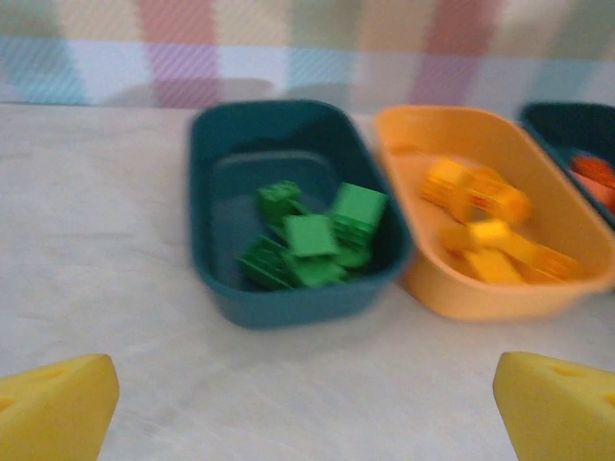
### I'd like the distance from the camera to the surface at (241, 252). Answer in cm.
It's 33.8 cm away.

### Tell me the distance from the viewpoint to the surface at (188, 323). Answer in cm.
Approximately 29.0 cm.

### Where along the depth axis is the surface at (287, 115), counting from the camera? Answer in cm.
Maybe 40.8 cm.

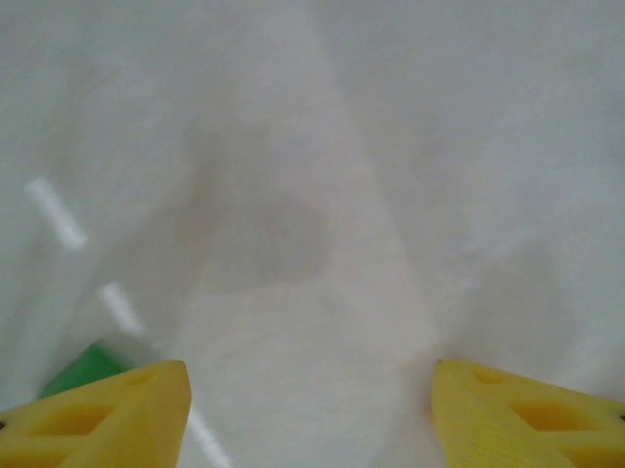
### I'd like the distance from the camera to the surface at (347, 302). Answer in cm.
It's 16.7 cm away.

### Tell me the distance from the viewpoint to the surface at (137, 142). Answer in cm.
Approximately 13.7 cm.

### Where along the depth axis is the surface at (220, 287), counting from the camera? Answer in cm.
Maybe 15.4 cm.

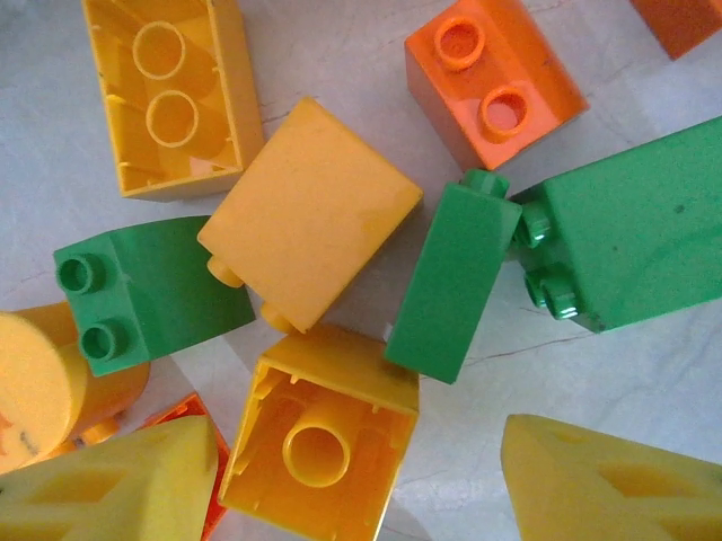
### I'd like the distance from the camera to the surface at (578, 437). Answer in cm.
It's 7.7 cm away.

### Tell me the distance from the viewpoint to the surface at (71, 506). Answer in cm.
Approximately 5.8 cm.

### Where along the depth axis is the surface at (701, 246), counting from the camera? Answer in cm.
Maybe 8.0 cm.

